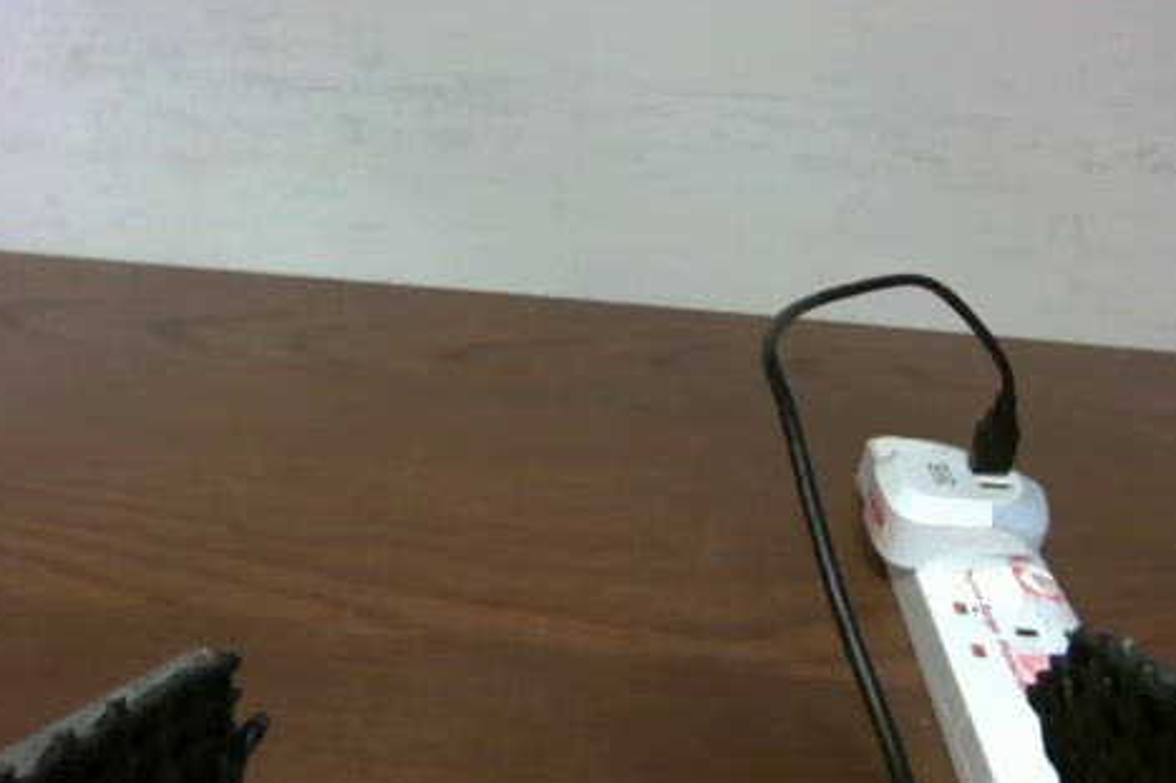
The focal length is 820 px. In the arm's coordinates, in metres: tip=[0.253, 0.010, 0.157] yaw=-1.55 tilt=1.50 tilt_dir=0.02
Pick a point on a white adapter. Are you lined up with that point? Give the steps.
White adapter: at (958, 524)
Spot straight below the gripper: below the picture
Offset right in the picture ≈ 0.141 m
Offset up in the picture ≈ 0.203 m
Picture right, in the arm's axes = (cos(yaw), sin(yaw)) = (cos(-1.55), sin(-1.55)) = (0.021, -1.000)
Picture up, in the arm's axes = (-sin(yaw), cos(yaw)) = (1.000, 0.021)
Move = offset right × picture right + offset up × picture up = 0.141 × (0.021, -1.000) + 0.203 × (1.000, 0.021) = (0.206, -0.137) m
Target = tip + move = (0.253, 0.010) + (0.206, -0.137) = (0.459, -0.127) m
Length of the move = √(0.206² + (-0.137)²) = 0.247 m
Lined up (within 0.02 m)? 0.247 ≥ 0.02, so no
